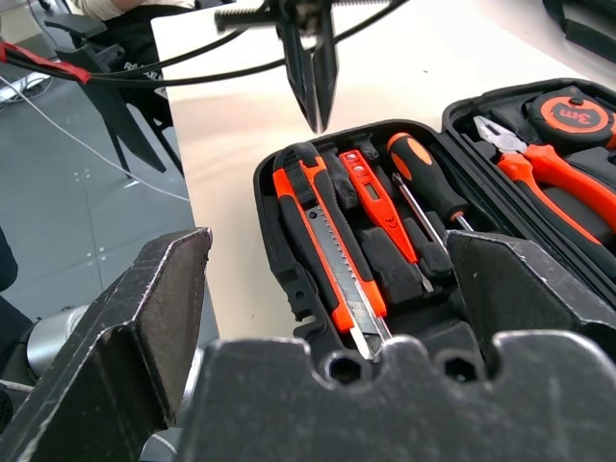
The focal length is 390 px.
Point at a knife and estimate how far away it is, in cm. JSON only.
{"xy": [332, 261], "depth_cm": 22.0}
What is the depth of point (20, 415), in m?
0.050
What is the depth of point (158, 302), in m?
0.066
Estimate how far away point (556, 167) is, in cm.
24.9
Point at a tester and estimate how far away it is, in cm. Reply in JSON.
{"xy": [380, 207], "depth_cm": 24.7}
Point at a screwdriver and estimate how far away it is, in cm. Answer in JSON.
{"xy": [427, 178], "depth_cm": 25.5}
